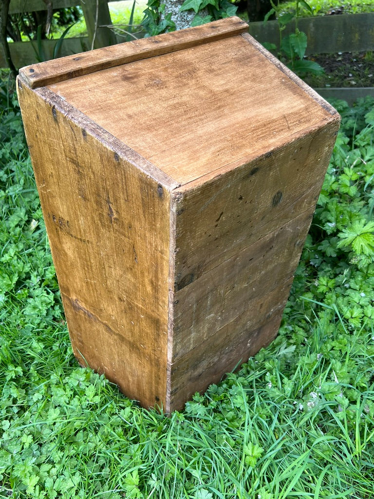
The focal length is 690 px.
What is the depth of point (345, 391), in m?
1.50
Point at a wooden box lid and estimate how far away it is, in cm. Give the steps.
Pixel: (189, 97)
Endpoints: (20, 77), (336, 114)
Size in pixels = √((336 − 20)² + (114 − 77)²) = 318 px
Real size ≈ 56.8 cm
Depth = focal length × real size / size in pixels = 690 × 56.8 / 318 = 123.2 cm
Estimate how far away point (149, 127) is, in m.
1.14
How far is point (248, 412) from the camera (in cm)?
143.2
